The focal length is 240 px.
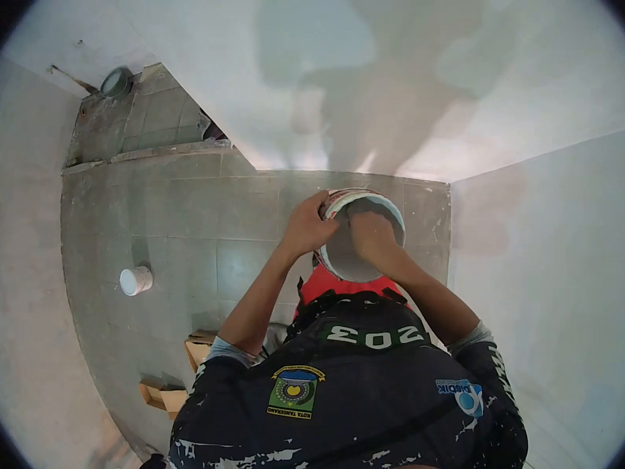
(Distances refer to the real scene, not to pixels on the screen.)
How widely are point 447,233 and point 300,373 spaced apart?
1549 millimetres

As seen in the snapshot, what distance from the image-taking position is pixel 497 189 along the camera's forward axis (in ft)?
3.223

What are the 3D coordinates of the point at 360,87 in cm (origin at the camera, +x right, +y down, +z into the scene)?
(11.5, -36.2, 50.4)

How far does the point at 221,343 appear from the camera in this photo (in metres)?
0.357

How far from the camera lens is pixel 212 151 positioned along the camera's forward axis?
1365mm

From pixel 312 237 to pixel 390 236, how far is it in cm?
13.6

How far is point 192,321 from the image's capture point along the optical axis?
137.4cm

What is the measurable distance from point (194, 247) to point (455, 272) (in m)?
1.671

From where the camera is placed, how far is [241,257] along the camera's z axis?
1418mm

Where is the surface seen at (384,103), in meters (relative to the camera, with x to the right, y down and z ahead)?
(0.192, -0.357, 0.562)

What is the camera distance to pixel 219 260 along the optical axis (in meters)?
1.420

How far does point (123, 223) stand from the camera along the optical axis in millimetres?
1387

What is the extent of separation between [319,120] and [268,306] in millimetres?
611

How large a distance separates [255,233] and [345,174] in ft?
2.175

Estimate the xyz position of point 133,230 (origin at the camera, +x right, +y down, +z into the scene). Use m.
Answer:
(-1.299, -0.032, 1.387)

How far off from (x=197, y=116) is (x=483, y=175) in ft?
6.029

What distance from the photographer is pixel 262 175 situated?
142.7 centimetres

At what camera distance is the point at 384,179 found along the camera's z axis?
1408 mm
